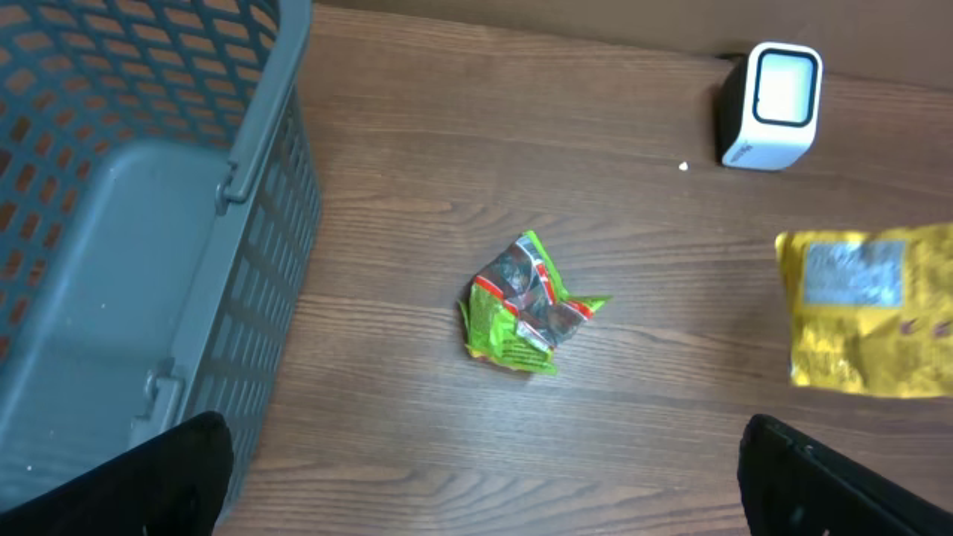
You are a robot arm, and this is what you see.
The pale green packet is positioned to the gripper's right.
Depth-wise, along the approach, the pale green packet lies in front of the fingers by 34.4cm.
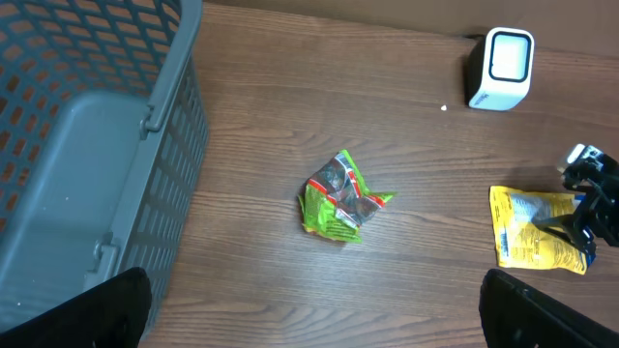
The pale green packet is positioned to the gripper's right.
Depth-wise, along the approach, the pale green packet lies in front of the fingers by 34.4cm.
